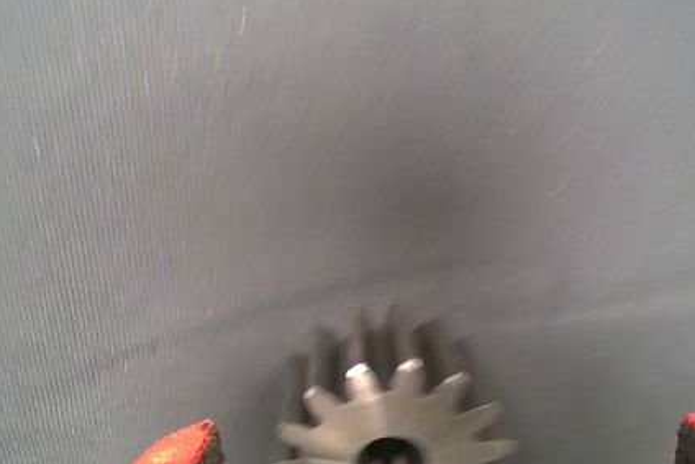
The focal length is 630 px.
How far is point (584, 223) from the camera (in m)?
0.151
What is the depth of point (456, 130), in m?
0.140
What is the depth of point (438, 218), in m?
0.147
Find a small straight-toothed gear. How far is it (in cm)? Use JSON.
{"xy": [389, 445], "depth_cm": 14.4}
